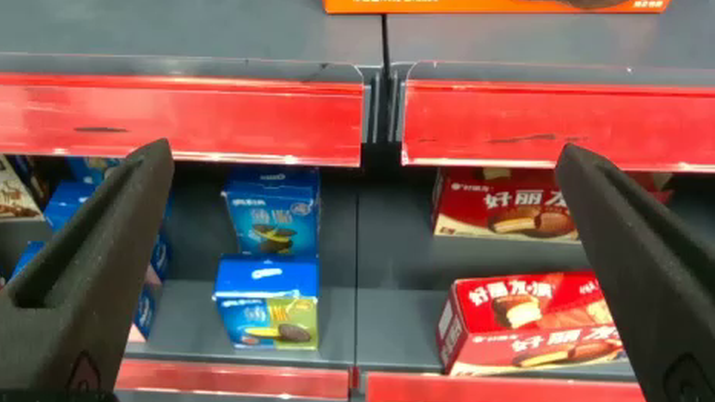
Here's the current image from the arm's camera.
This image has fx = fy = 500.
(1) Along the viewing direction, how far away is the spot at pixel [106, 358]?
Solution: Depth: 8.5 cm.
(2) what is distance of the spot at pixel [126, 241] to the camera
Solution: It's about 9.1 cm away.
(3) Is the spot at pixel [183, 338] less than 40 cm away from where the picture was taken? Answer yes or no.
Solution: No
